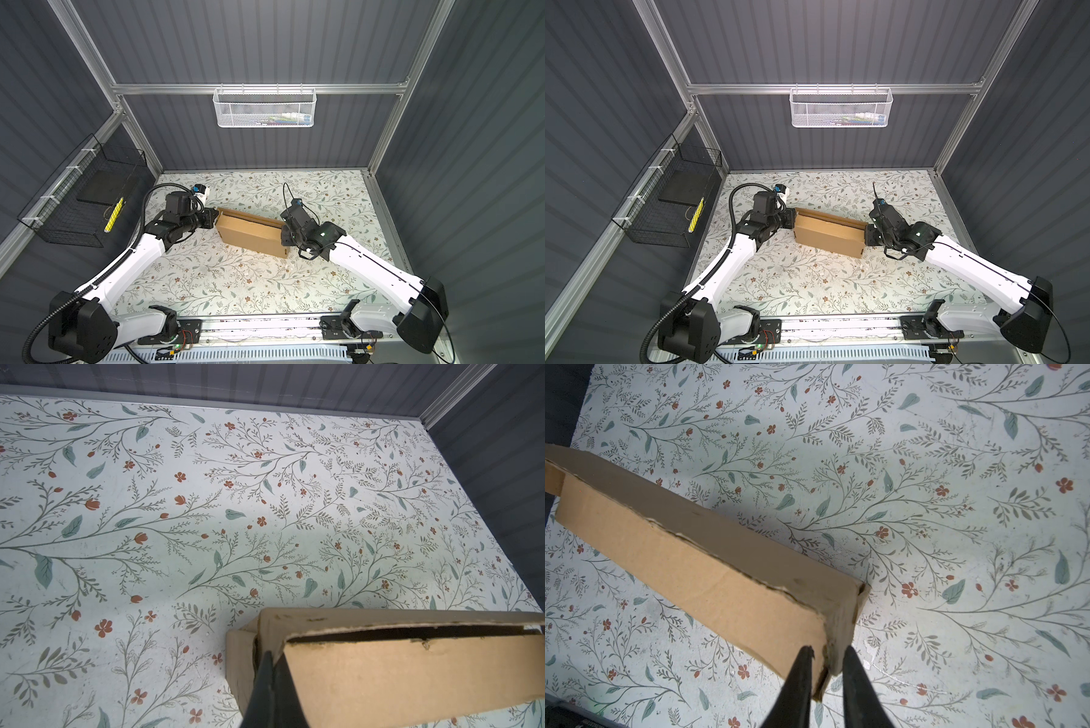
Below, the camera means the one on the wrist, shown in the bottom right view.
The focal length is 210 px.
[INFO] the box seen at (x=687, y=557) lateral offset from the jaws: left: 10 cm
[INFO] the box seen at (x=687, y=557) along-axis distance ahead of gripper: 6 cm
